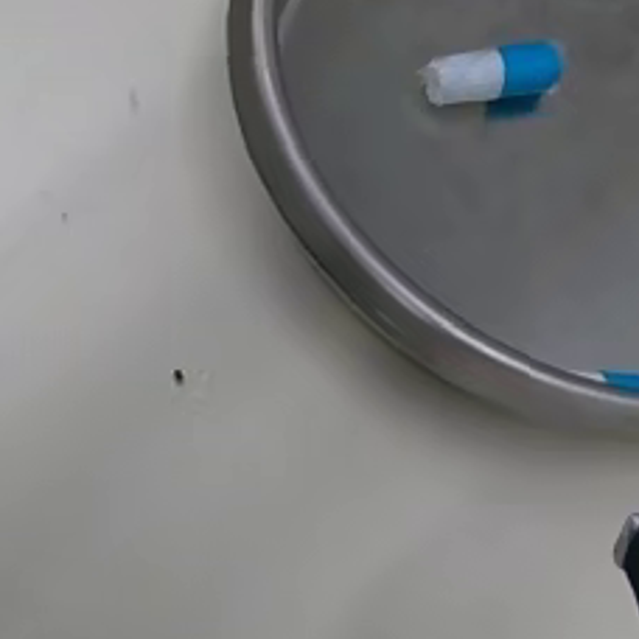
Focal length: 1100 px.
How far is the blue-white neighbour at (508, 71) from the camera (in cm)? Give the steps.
Actual size ≈ 2.2 cm
Opposite edges: (425, 82), (561, 65)
Size in the image = √((561 - 425)² + (82 - 65)²) = 137 px
Depth = focal length × actual size / size in the image = 1100 × 2.2 / 137 = 17.7 cm
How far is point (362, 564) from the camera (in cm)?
15.9
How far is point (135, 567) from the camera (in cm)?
15.9
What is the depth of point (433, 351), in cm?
14.3
